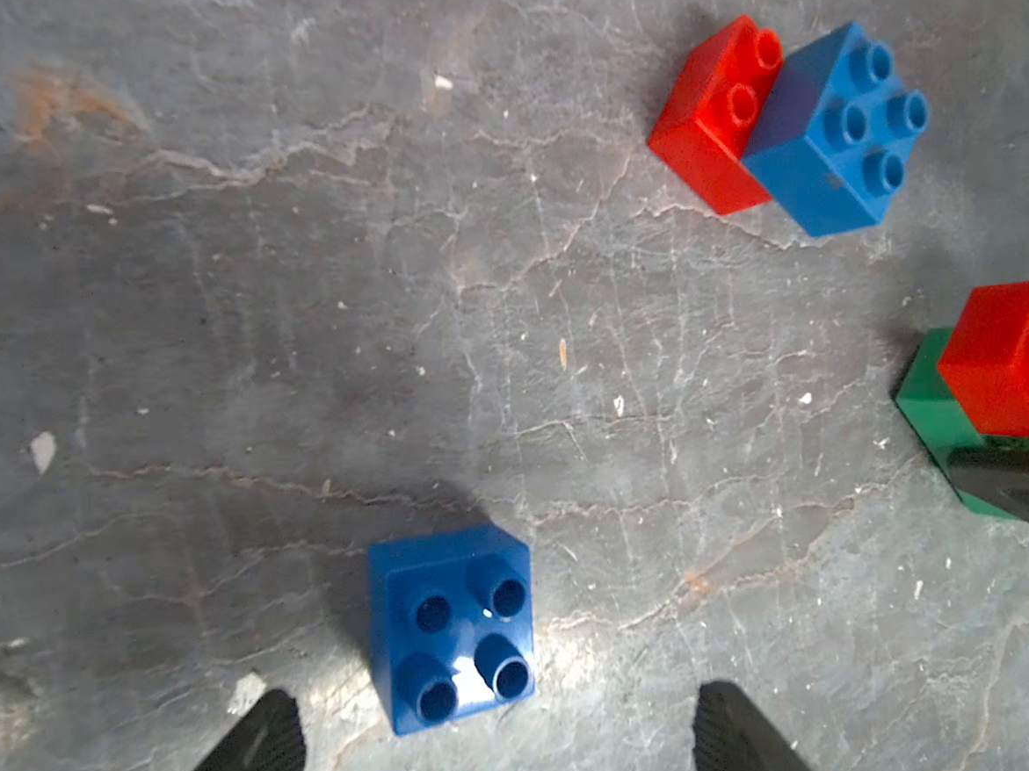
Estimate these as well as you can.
Given the red lego brick seen at <1018, 351> and the small blue lego brick seen at <842, 121>, return the one closer to the camera. Answer in a sentence. It's the small blue lego brick.
Width across the small blue lego brick seen at <842, 121>, please. In centimeters, please. Tell me briefly. The small blue lego brick seen at <842, 121>: about 3.4 centimeters.
Please determine how far apart the small blue lego brick seen at <842, 121> and the red lego brick seen at <1018, 351> are. In centimeters, please. Tell me briefly. Around 9.1 centimeters, point to point.
